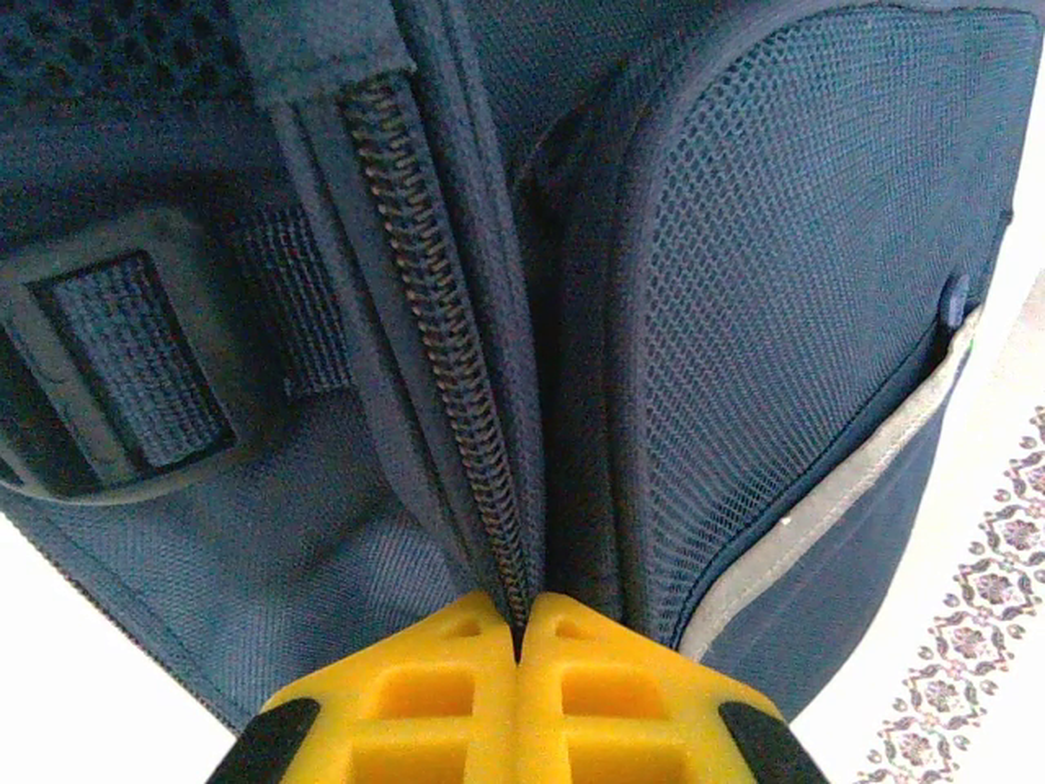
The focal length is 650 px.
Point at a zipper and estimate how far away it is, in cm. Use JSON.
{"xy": [379, 110], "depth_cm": 6.2}
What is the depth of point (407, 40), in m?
0.062
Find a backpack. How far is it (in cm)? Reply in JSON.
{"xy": [409, 306], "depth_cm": 7.1}
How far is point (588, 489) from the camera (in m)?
0.097
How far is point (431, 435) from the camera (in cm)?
7.9
